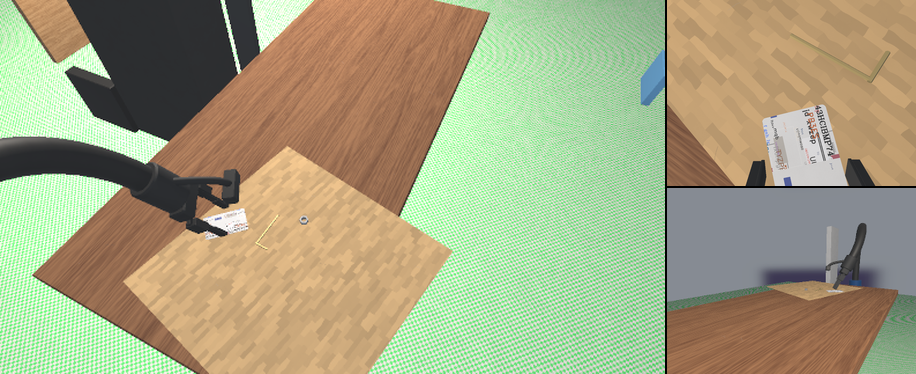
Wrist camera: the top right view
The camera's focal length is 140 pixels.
The depth at the card @ x=803, y=148 is 10.8cm.
Relative to the camera, the surface at x=733, y=6 sits at a depth of 13.5cm.
In camera coordinates, the surface at x=835, y=107 has a depth of 11.0cm.
The distance from the card @ x=803, y=148 to the hex key @ x=843, y=64 is 7.5cm.
From where the picture was taken, the hex key @ x=843, y=64 is about 11.1cm away.
As the crow flies, the surface at x=733, y=98 to the surface at x=911, y=130 is 14.4cm.
The surface at x=733, y=98 lies at roughly 12.2cm from the camera.
